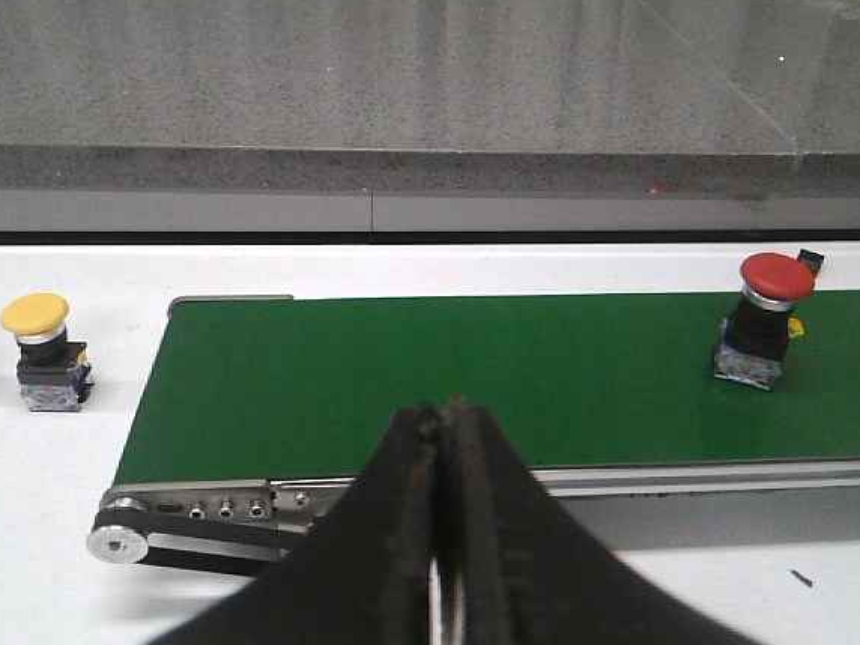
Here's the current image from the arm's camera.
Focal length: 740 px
Lateral offset direction of the red button at column 776, row 275 relative to the TCP: left or right? Answer in JSON. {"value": "right"}
Lateral offset direction of the yellow button at column 35, row 313 relative to the TCP: left or right? Answer in JSON. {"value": "left"}
Would the hand remain short of the red button at column 776, row 275 following a 5 inches forward move along its axis? Answer in JSON. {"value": true}
Please report the distance between the lens and the yellow button at column 35, row 313. Answer in inches. Answer in JSON. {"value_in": 18.1}
